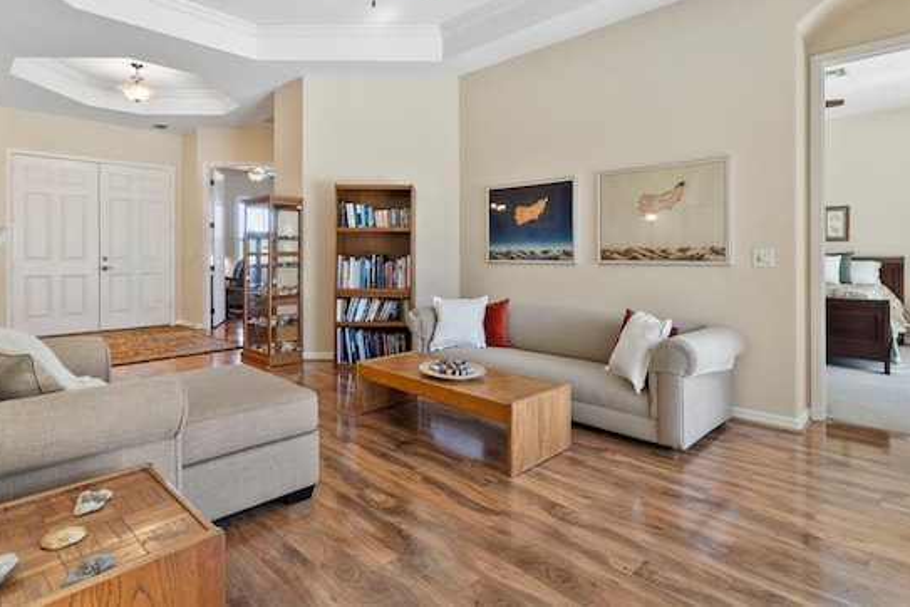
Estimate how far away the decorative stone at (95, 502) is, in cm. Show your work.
Endpoints: (73, 506), (113, 496)
Actual size ≈ 11.4 cm
Apparent size = √((113 - 73)² + (506 - 496)²) = 41 px
Focal length ≈ 490 px
Distance from the camera = focal length × actual size / apparent size = 490 × 11.4 / 41 = 136.2 cm
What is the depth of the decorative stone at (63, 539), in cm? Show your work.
Endpoints: (40, 545), (87, 530)
Actual size ≈ 12.3 cm
Apparent size = √((87 - 40)² + (545 - 530)²) = 49 px
Distance from the camera = focal length × actual size / apparent size = 490 × 12.3 / 49 = 123.0 cm
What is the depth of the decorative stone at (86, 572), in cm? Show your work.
Endpoints: (62, 582), (116, 560)
Actual size ≈ 13.1 cm
Apparent size = √((116 - 62)² + (582 - 560)²) = 58 px
Distance from the camera = focal length × actual size / apparent size = 490 × 13.1 / 58 = 110.7 cm
